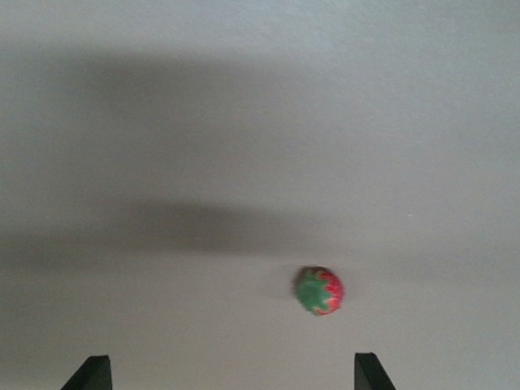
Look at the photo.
Compared with the jaws, the small greenish-red strawberry at (318, 292) is off to the right.
The gripper's remaining advance to be level with the small greenish-red strawberry at (318, 292) is 11.8 centimetres.
